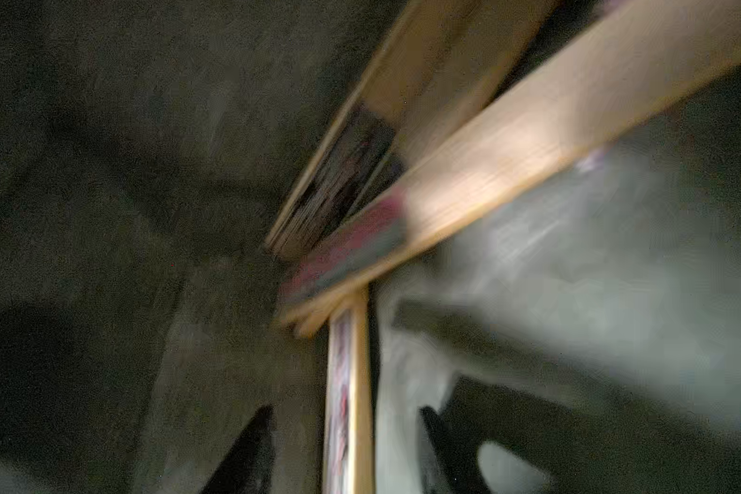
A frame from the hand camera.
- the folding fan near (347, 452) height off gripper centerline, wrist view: Down by 47 millimeters
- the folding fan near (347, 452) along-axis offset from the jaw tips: 21 millimeters
